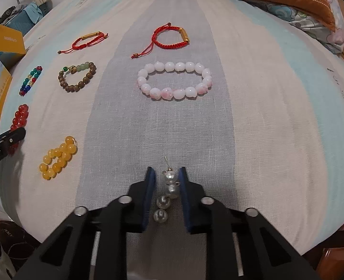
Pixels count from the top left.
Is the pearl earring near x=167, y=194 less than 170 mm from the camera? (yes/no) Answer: yes
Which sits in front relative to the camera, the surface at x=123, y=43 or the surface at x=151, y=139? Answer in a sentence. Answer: In this photo, of the surface at x=123, y=43 and the surface at x=151, y=139, the one closer to the camera is the surface at x=151, y=139.
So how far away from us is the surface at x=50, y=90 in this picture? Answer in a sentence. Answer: From the lens, the surface at x=50, y=90 is about 157 mm away.
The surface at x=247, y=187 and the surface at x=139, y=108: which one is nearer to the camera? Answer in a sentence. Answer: Comparing how far the surface at x=247, y=187 and the surface at x=139, y=108 are from the camera, the nearer is the surface at x=247, y=187.
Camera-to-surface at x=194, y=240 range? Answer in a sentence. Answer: The surface at x=194, y=240 lies at roughly 96 mm from the camera.
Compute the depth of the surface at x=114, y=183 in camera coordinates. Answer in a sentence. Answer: Measured from the camera, the surface at x=114, y=183 is 114 mm away.
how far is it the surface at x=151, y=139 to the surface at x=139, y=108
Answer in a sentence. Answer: Between the surface at x=151, y=139 and the surface at x=139, y=108, the distance is 35 mm.
